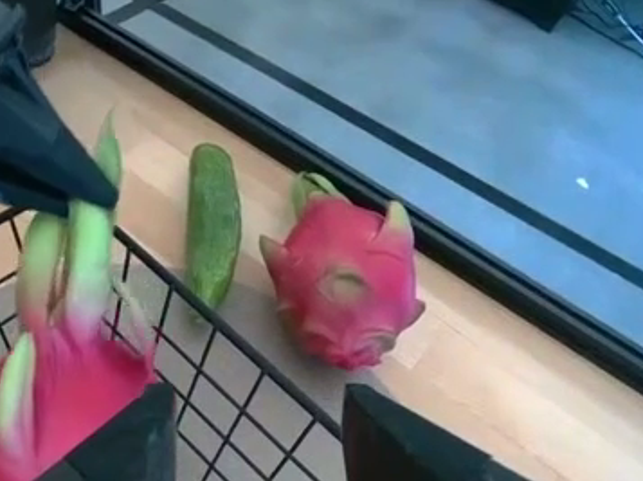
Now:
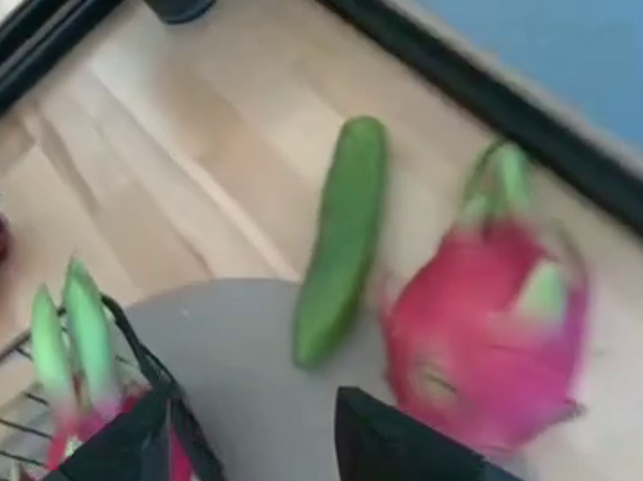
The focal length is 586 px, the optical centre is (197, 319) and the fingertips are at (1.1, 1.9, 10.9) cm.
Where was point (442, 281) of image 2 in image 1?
[325, 221]
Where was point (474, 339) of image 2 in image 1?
[366, 249]
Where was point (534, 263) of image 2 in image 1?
[384, 207]
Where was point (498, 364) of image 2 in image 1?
[385, 264]
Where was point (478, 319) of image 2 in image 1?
[364, 237]
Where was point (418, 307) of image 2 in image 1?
[312, 238]
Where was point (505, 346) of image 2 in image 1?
[387, 252]
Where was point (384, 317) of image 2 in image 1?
[281, 256]
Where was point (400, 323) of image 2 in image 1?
[297, 253]
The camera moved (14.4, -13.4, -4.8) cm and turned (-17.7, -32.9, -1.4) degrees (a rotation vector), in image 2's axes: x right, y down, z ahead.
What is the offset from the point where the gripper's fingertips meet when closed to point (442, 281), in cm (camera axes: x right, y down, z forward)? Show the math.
In image 1: (325, 221)
Lens distortion: small
Corrected for the turn = (325, 221) rotated by (17.7, 32.9, 1.4) degrees = (859, -69)
Parallax in x = 859 - 442 = 417 px
Pixels from centre = 859 - 197 = 662 px
Depth = (focal length * move right - pixels from centre * move ahead) / parallax = (586 * 14.4 - 662 * (-4.8)) / 417 = (8438.4 - (-3177.6)) / 417 = 11616 / 417 = 27.9 cm
Right of the camera = (x - centre x) * depth / focal length = (442 - 197) * 27.9 / 586 = 11.7 cm
Down from the camera = (y - centre y) * depth / focal length = (281 - 319) * 27.9 / 586 = -1.8 cm
Offset = (right, down, depth) - fingertips = (11.7, -1.8, 27.9) - (1.1, 1.9, 10.9) = (10.6, -3.7, 17.0) cm
If I closed now, would that point be between the fingertips? no
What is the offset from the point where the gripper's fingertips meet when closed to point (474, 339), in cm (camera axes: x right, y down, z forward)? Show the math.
In image 1: (366, 249)
Lens distortion: small
Corrected for the turn = (366, 249) rotated by (17.7, 32.9, 1.4) degrees = (944, -32)
Parallax in x = 944 - 474 = 470 px
Pixels from centre = 944 - 197 = 747 px
Depth = (focal length * move right - pixels from centre * move ahead) / parallax = (586 * 14.4 - 747 * (-4.8)) / 470 = (8438.4 - (-3585.6)) / 470 = 12024 / 470 = 25.6 cm
Right of the camera = (x - centre x) * depth / focal length = (474 - 197) * 25.6 / 586 = 12.1 cm
Down from the camera = (y - centre y) * depth / focal length = (339 - 319) * 25.6 / 586 = 0.9 cm
Offset = (right, down, depth) - fingertips = (12.1, 0.9, 25.6) - (1.1, 1.9, 10.9) = (11.0, -1.0, 14.7) cm
If I closed now, would that point be between the fingertips? no
